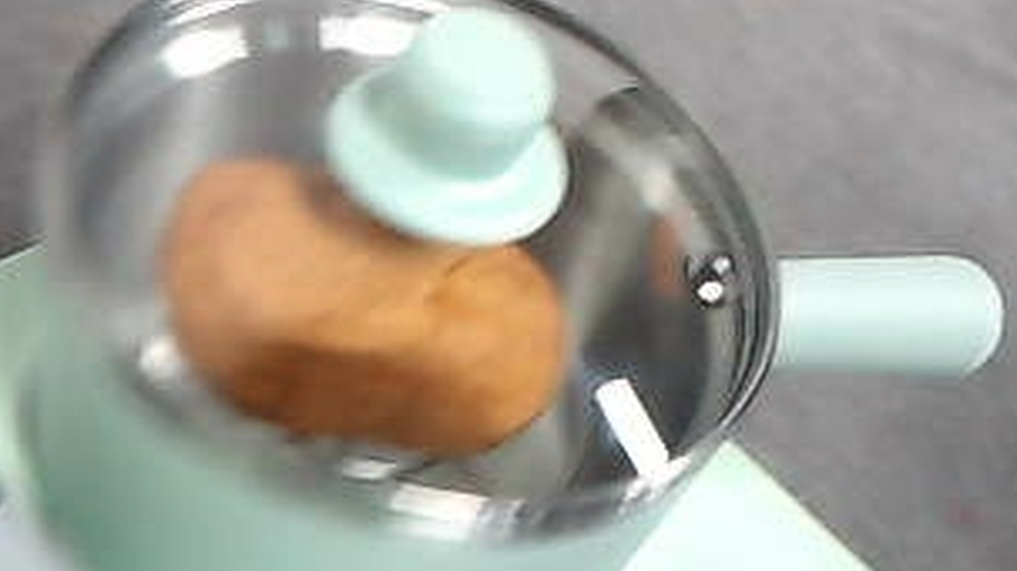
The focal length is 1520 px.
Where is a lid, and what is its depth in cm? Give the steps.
Pixel: (417, 95)
Endpoints: (47, 120), (766, 360)
Apparent size = √((766 − 47)² + (360 − 120)²) = 758 px
True size ≈ 15.4 cm
Distance = focal length × true size / apparent size = 1520 × 15.4 / 758 = 30.9 cm
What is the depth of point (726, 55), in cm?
62.2
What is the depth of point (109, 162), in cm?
31.2
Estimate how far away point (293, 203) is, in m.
0.32
